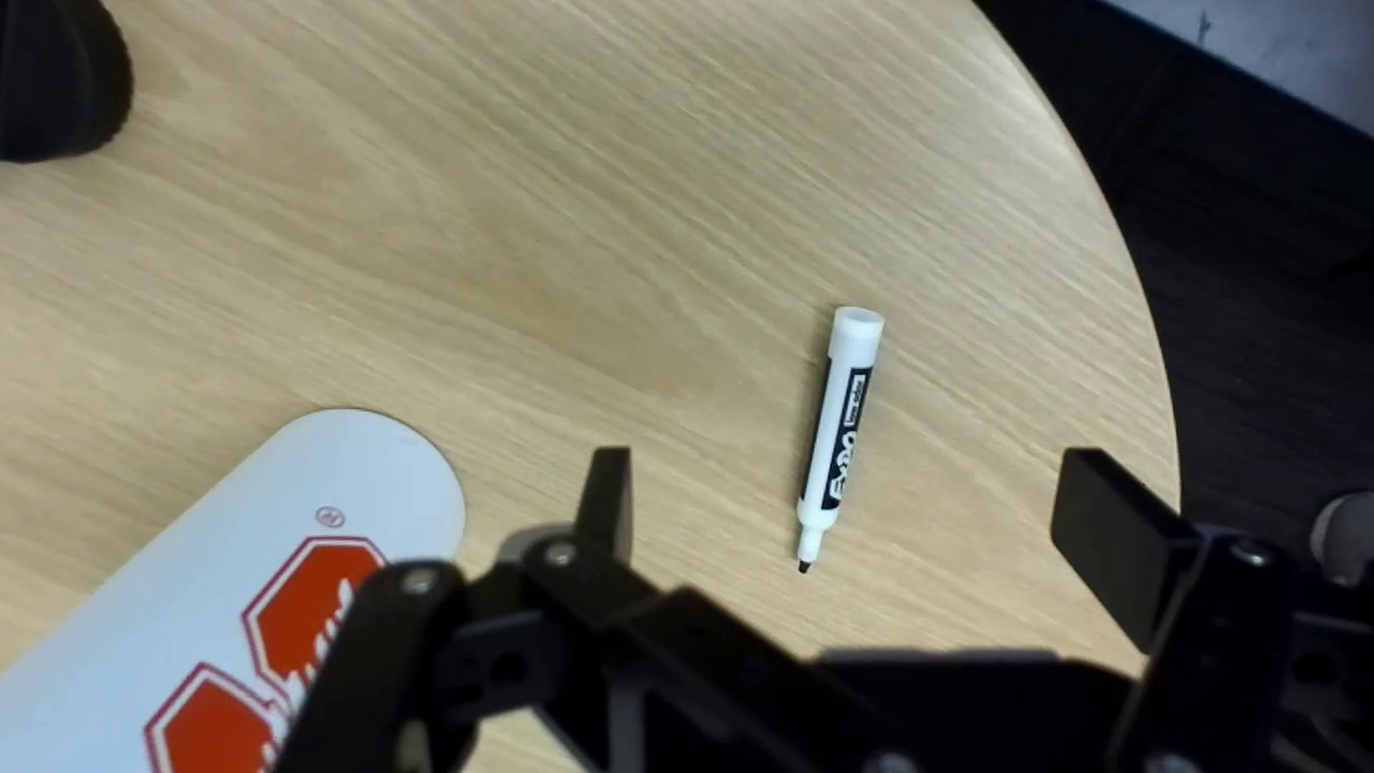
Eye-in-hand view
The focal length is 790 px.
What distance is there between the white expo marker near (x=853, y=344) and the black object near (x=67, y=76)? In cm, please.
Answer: 27.9
